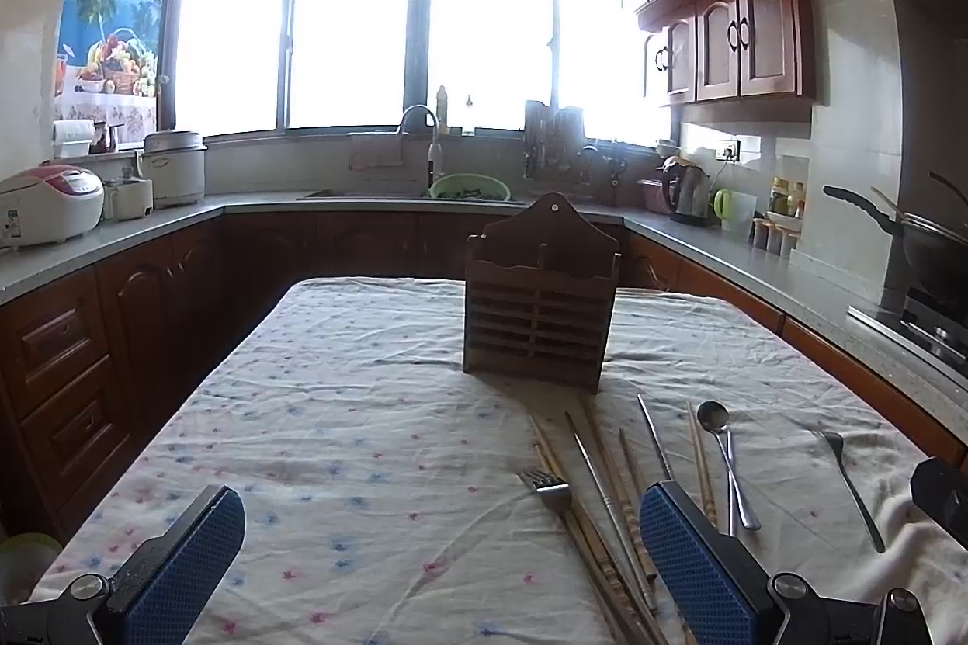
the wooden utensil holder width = 14.3 centimetres
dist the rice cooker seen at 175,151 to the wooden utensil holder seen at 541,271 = 166.4 centimetres
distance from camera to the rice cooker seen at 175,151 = 150.4 centimetres
